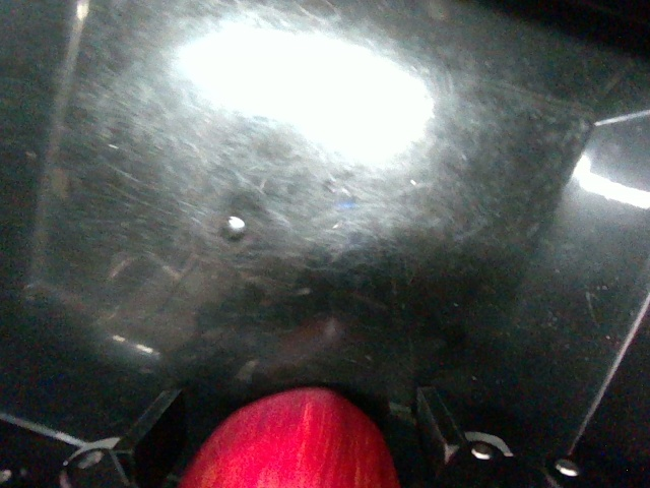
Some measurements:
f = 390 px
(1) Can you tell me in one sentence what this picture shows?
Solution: A rounded red object that looks like an apple sits at the bottom edge between two dark gripper fingers, in front of a scuffed, shiny black surface reflecting a bright light.
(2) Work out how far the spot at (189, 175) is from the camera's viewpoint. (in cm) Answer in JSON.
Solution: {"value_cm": 14.1}
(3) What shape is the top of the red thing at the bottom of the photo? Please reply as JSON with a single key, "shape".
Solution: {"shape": "rounded"}
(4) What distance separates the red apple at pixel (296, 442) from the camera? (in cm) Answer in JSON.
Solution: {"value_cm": 11.5}
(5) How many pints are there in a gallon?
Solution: There are 8 pints in a gallon.
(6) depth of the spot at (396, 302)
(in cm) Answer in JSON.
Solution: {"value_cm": 14.3}
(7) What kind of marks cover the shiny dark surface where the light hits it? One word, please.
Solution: Scratches
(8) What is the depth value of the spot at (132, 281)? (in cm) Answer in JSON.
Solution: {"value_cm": 15.0}
